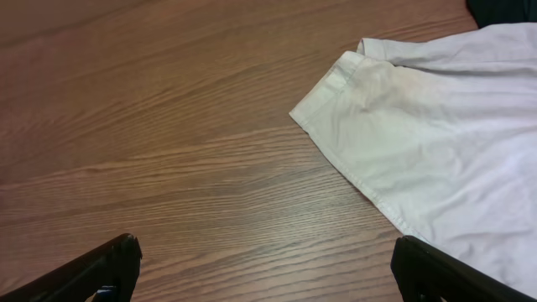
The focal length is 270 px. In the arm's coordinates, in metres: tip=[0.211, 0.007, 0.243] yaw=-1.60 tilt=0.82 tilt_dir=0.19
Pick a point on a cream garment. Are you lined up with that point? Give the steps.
Cream garment: at (420, 125)
Spot straight below the gripper: (314, 253)
Offset right in the image ≈ 0.143 m
Offset up in the image ≈ 0.151 m
Image right, in the arm's axes = (cos(yaw), sin(yaw)) = (cos(-1.60), sin(-1.60)) = (-0.029, -1.000)
Image up, in the arm's axes = (-sin(yaw), cos(yaw)) = (1.000, -0.029)
Move = offset right * image right + offset up * image up = 0.143 * (-0.029, -1.000) + 0.151 * (1.000, -0.029) = (0.147, -0.147) m
Target = tip + move = (0.211, 0.007) + (0.147, -0.147) = (0.358, -0.140) m
Distance to move = sqrt(0.147^2 + (-0.147)^2) = 0.208 m
Lined up (within 0.02 m)? 0.208 >= 0.02, so no
